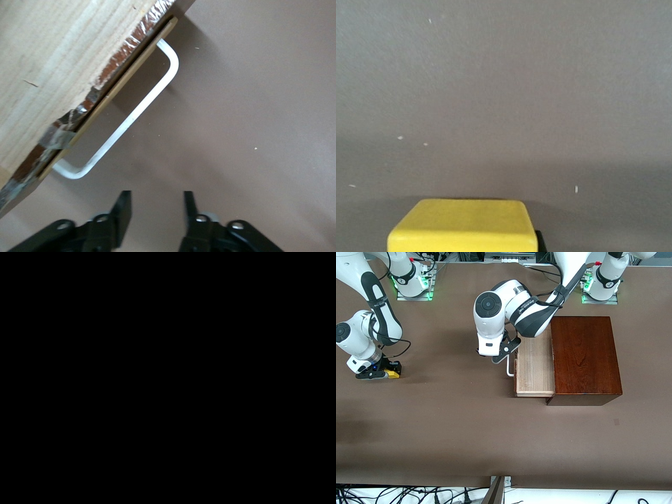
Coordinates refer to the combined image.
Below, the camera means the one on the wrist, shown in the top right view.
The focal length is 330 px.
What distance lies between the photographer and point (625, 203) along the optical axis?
165 mm

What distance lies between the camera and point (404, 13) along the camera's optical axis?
6.25 inches

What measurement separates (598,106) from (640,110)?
0.02 metres

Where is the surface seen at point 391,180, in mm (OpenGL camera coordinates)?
(-57, -27, -165)

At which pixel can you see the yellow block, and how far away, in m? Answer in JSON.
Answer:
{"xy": [462, 251], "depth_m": 0.105}

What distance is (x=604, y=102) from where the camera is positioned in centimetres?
16.1

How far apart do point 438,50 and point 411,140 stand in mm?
46

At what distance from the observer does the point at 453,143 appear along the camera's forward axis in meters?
0.16

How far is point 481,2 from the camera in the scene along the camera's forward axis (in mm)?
158

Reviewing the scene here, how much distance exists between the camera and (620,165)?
16.3 centimetres

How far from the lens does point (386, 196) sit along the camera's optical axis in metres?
0.17

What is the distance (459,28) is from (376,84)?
0.05 metres

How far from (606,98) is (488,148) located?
2.43 inches

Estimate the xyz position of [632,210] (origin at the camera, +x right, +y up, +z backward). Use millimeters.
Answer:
(64, -42, -165)

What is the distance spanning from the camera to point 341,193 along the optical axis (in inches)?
6.51
